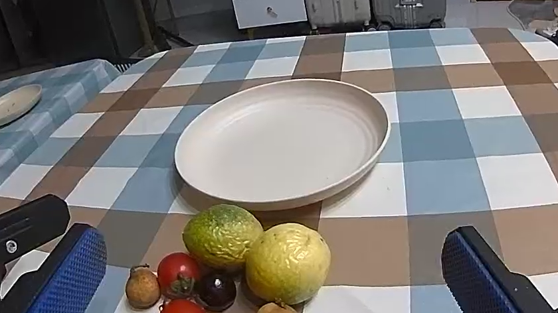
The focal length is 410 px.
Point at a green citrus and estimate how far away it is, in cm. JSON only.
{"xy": [221, 237], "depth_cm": 24.7}
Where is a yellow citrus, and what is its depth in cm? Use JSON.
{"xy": [288, 262], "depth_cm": 21.9}
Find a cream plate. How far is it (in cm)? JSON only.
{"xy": [282, 142], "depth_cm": 39.2}
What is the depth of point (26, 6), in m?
2.186
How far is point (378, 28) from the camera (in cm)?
182.0
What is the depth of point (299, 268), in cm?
21.8
